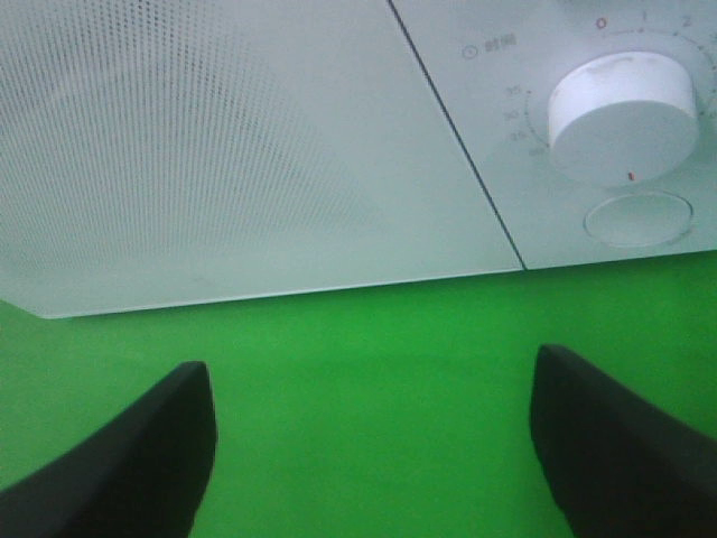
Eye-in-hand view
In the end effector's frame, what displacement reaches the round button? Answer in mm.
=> 102 to the right / 9 up / 90 forward
